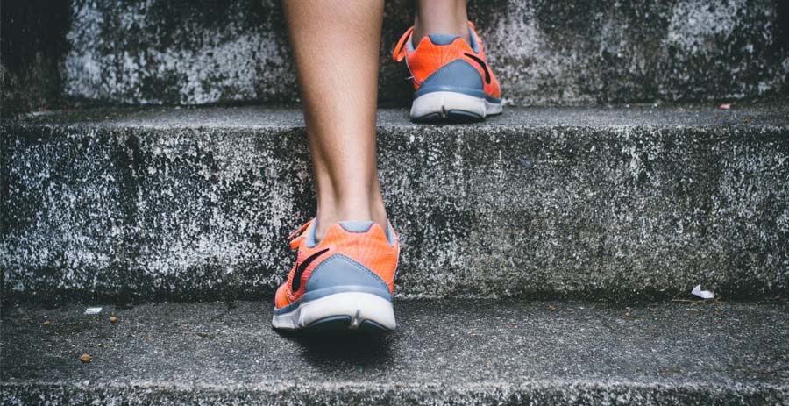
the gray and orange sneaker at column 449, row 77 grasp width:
11 cm.
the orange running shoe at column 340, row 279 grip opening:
10 cm.
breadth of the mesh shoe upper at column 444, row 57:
10 cm.
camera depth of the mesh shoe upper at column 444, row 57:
74 cm.
